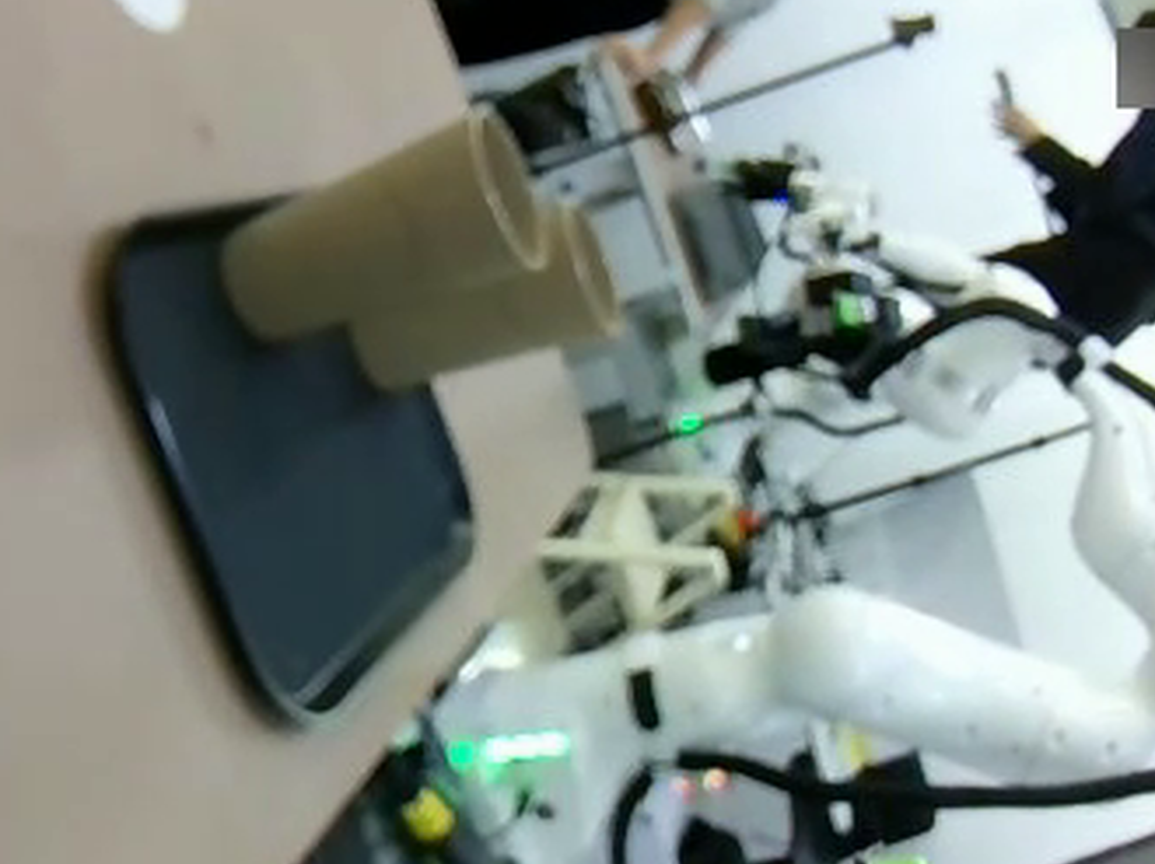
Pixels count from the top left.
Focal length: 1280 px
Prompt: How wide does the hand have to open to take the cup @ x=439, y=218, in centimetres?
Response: Something like 7.2 centimetres.

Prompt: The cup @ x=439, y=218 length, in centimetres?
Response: I'd say 17.6 centimetres.

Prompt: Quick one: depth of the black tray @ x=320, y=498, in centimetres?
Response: The depth is 70.6 centimetres.

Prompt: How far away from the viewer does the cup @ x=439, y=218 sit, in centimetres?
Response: It's 62.1 centimetres away.

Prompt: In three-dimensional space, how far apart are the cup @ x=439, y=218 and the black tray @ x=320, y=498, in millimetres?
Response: That's roughly 176 millimetres.

